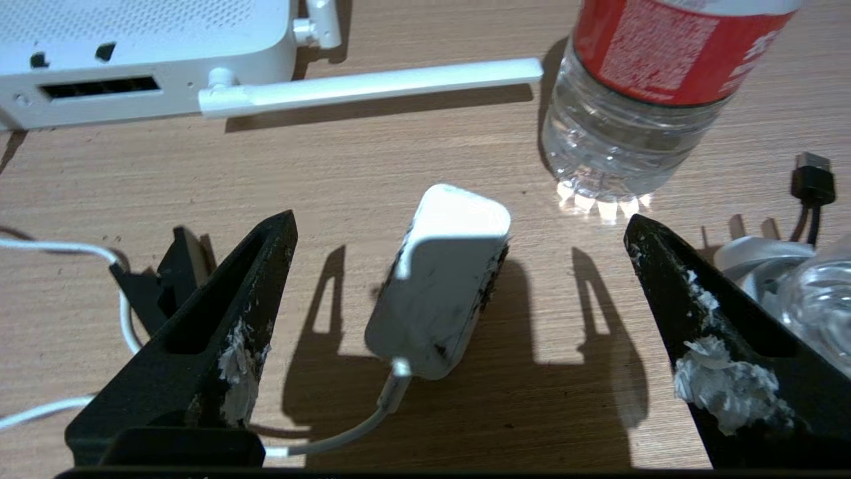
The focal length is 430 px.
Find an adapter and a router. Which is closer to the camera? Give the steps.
Adapter: at (441, 285), depth ≈ 12.4 cm
Router: at (133, 60), depth ≈ 19.7 cm
Comparison: 12.4 < 19.7
Closer: adapter
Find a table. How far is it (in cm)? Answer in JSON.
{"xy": [371, 173], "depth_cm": 20.6}
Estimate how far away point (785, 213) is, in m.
0.19
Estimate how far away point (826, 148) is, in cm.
21.1
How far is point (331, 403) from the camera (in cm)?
15.5
